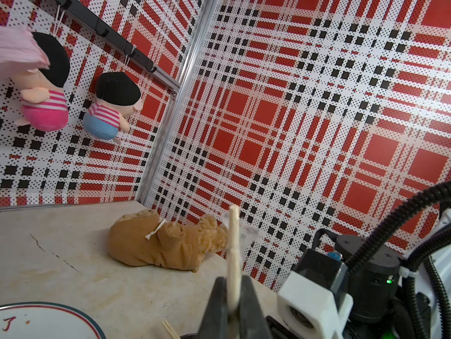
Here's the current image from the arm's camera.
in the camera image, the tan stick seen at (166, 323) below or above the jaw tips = Below.
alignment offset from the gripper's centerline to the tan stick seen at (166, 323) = Left by 10.5 cm, down by 25.9 cm.
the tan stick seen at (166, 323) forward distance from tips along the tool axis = 12.4 cm.
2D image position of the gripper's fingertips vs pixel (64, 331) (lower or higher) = Higher.
